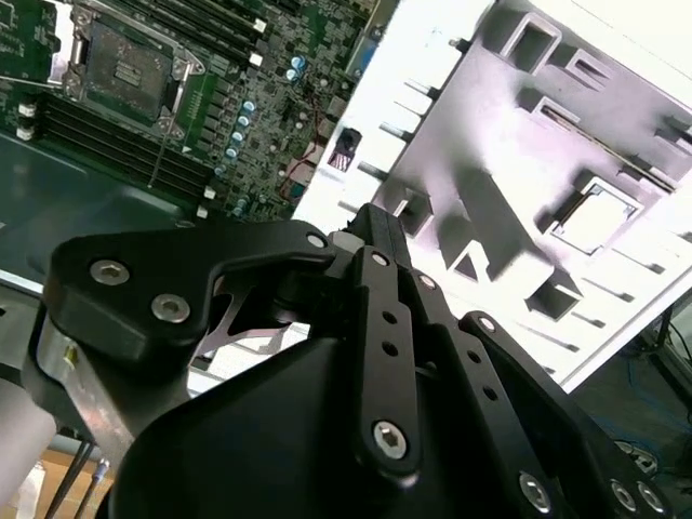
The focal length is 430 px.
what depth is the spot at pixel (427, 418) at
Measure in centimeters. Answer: 8 centimeters
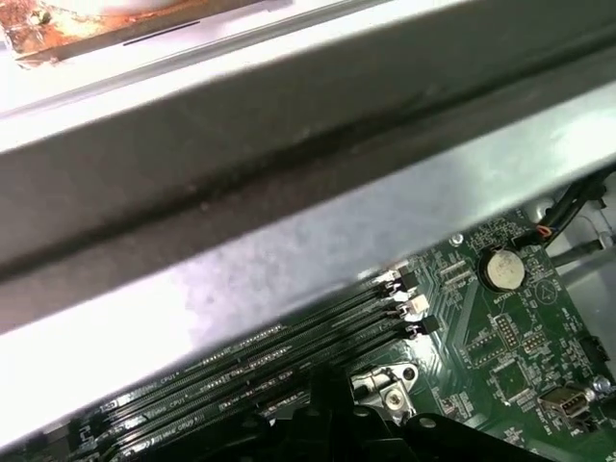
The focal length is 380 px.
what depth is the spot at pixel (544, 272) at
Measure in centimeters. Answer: 20 centimeters
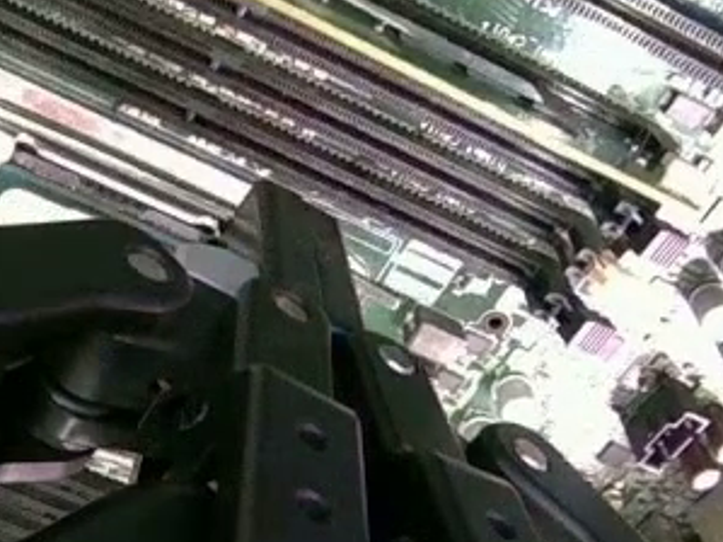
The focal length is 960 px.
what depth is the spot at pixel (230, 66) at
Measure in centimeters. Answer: 17 centimeters
